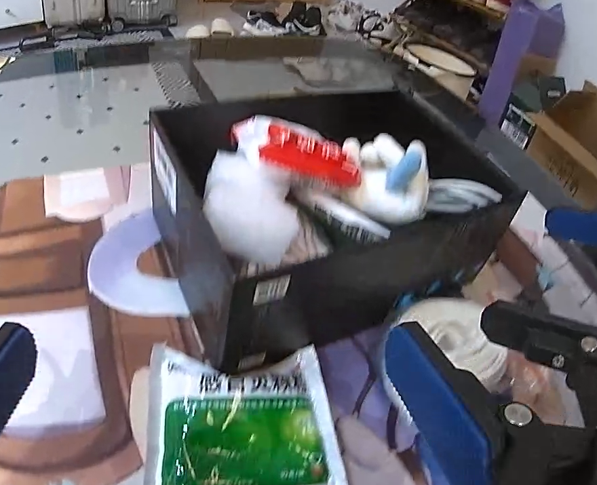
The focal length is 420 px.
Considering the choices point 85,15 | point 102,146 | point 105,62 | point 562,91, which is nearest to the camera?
point 102,146

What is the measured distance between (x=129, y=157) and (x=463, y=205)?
0.24 metres

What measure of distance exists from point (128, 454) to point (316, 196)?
0.15 metres

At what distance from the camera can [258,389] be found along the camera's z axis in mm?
165

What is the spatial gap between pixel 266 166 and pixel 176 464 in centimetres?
13.3

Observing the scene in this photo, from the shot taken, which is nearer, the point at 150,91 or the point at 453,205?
the point at 453,205

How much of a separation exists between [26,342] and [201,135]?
0.509 feet

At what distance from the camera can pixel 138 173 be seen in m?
0.27

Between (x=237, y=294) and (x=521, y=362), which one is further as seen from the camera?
(x=521, y=362)

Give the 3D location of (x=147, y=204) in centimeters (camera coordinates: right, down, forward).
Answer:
(-9.5, -2.4, 25.2)

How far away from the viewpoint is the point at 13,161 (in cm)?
26.5

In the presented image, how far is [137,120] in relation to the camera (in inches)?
13.19

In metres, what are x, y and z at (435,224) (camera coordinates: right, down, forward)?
(0.059, -0.007, 0.172)

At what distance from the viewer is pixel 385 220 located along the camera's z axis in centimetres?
21.3

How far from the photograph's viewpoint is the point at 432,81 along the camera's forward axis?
533 mm

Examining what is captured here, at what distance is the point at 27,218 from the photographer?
0.22 metres

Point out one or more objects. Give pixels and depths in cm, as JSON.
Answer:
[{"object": "green packet", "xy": [245, 432], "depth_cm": 15.5}]

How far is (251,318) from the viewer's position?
0.493 ft
